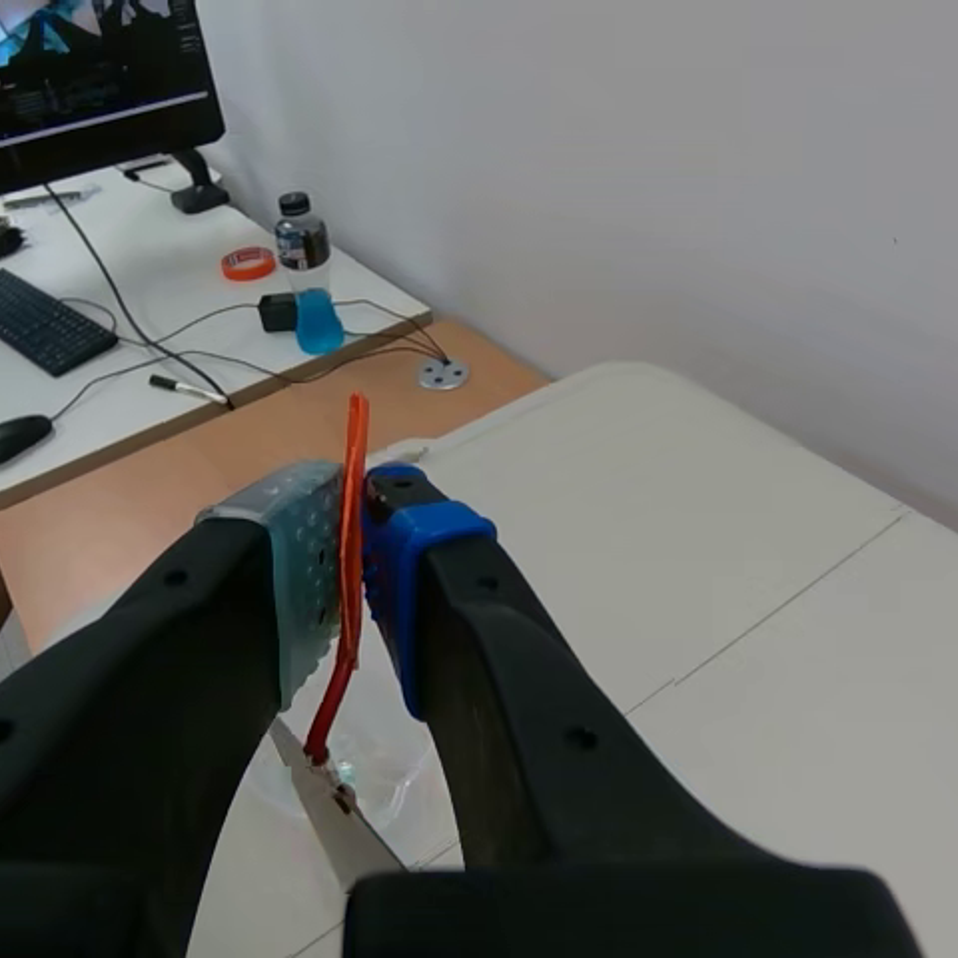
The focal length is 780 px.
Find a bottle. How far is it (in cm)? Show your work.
Location: (302, 230)
Edges: (295, 192), (319, 354)
Span in the image = sqrt((319 - 295)^2 + (354 - 192)^2) = 164 px
Actual span ≈ 23.2 cm
Depth = focal length * actual span / span in the image = 780 * 23.2 / 164 = 110.3 cm
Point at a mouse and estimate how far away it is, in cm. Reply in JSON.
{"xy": [12, 438], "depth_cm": 101.3}
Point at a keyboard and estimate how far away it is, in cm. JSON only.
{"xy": [30, 320], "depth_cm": 127.1}
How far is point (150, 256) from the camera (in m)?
1.446
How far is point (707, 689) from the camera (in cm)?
43.9
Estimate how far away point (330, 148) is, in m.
1.279
